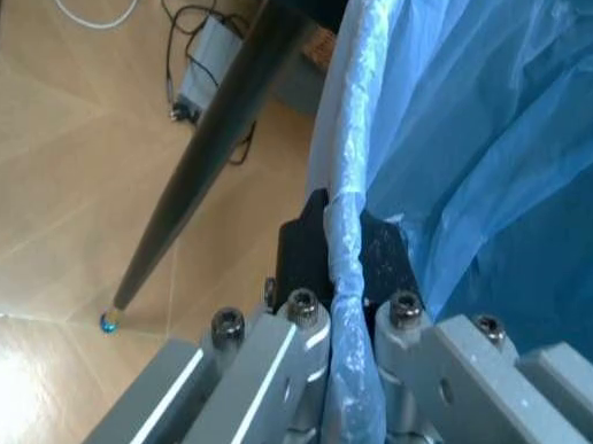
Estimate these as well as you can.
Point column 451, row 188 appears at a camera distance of 25 centimeters.
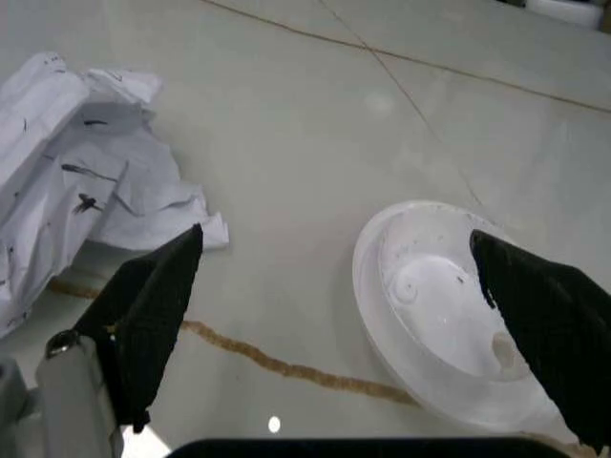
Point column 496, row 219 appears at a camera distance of 19 centimeters.
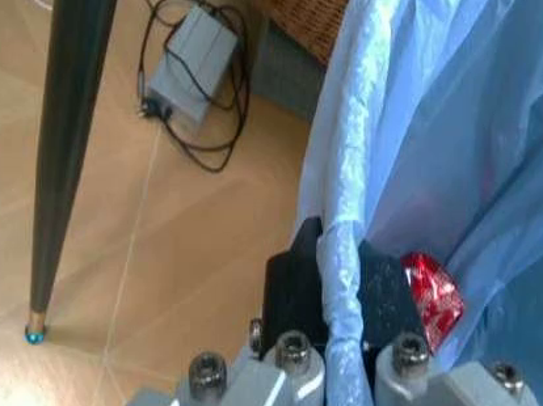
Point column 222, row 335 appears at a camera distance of 88 centimeters.
